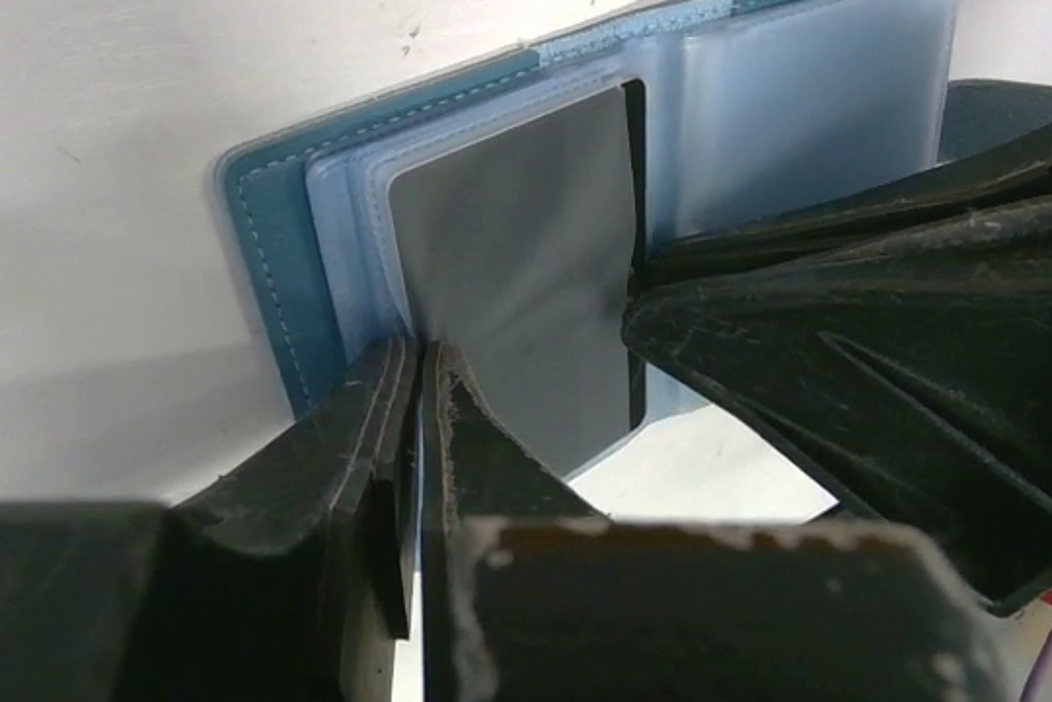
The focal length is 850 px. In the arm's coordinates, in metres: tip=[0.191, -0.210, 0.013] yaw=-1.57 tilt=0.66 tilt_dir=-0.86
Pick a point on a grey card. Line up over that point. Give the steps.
Grey card: pixel (513, 213)
Going straight down, the gripper lands at: (397, 330)
Error right in the picture ≈ 0.020 m
Error up in the picture ≈ 0.021 m
Picture right, in the arm's axes = (cos(yaw), sin(yaw)) = (cos(-1.57), sin(-1.57)) = (0.001, -1.000)
Picture up, in the arm's axes = (-sin(yaw), cos(yaw)) = (1.000, 0.001)
Move = error right · picture right + error up · picture up = 0.020 · (0.001, -1.000) + 0.021 · (1.000, 0.001) = (0.021, -0.020) m
Goal = tip + move = (0.191, -0.210) + (0.021, -0.020) = (0.212, -0.230) m
Length of the move = √(0.021² + (-0.020)²) = 0.029 m
Lined up before the move (within 0.02 m)? 0.029 ≥ 0.02, so no
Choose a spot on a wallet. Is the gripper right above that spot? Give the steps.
Wallet: pixel (450, 217)
Going straight down, the gripper lands at: (397, 330)
Error right in the picture ≈ 0.007 m
Error up in the picture ≈ 0.024 m
Picture right, in the arm's axes = (cos(yaw), sin(yaw)) = (cos(-1.57), sin(-1.57)) = (0.001, -1.000)
Picture up, in the arm's axes = (-sin(yaw), cos(yaw)) = (1.000, 0.001)
Move = error right · picture right + error up · picture up = 0.007 · (0.001, -1.000) + 0.024 · (1.000, 0.001) = (0.024, -0.007) m
Goal = tip + move = (0.191, -0.210) + (0.024, -0.007) = (0.215, -0.217) m
Length of the move = √(0.024² + (-0.007)²) = 0.025 m
Lined up (within 0.02 m)? 0.025 ≥ 0.02, so no
